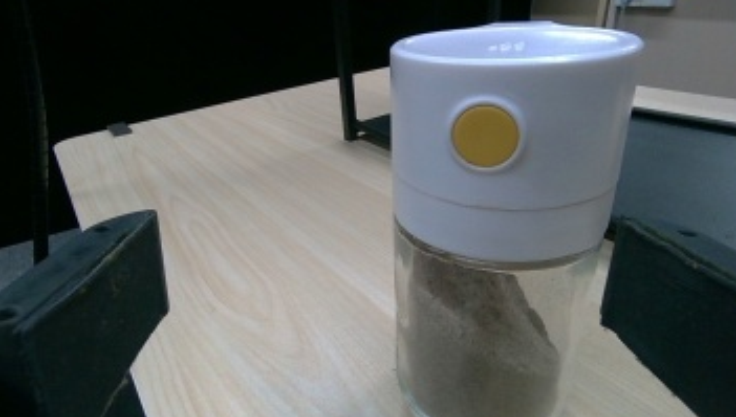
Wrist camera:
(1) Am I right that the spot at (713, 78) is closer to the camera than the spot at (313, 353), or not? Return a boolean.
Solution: False
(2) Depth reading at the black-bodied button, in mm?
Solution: I can't tell, because I don't see any black-bodied button.
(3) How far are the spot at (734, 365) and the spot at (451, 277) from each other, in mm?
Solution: 69 mm or so.
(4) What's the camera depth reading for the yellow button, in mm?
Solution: 109 mm.
